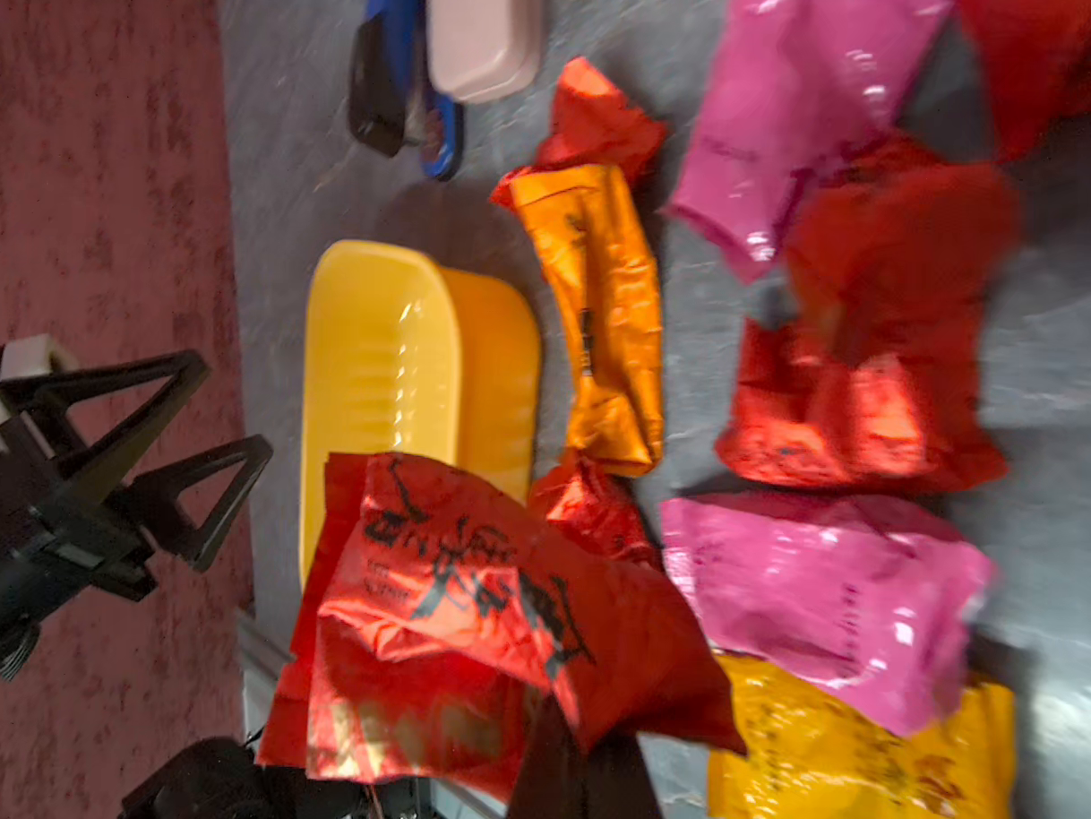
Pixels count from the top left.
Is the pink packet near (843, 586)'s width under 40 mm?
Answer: no
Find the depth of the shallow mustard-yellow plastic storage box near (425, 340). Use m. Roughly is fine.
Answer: 0.40 m
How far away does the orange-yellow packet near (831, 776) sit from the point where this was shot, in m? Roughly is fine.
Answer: 0.19 m
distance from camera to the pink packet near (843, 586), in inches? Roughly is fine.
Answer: 7 in
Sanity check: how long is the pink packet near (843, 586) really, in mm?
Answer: 121 mm
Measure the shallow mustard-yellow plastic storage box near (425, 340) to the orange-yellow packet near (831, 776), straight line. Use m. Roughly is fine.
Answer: 0.31 m
